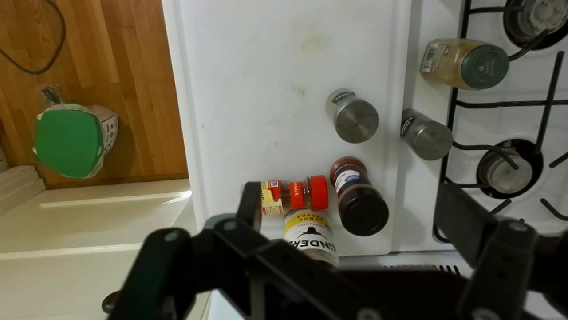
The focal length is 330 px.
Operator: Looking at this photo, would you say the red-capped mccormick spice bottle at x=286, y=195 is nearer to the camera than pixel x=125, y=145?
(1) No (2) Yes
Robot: (2)
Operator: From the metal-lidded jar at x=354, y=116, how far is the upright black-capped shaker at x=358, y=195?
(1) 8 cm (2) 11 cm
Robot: (1)
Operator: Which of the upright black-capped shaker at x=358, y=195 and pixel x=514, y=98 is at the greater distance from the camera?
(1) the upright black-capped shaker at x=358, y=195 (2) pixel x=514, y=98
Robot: (2)
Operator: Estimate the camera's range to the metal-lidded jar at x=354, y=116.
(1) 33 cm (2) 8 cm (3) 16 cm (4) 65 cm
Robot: (1)
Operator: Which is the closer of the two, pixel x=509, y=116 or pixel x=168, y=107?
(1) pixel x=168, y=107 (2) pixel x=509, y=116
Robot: (2)
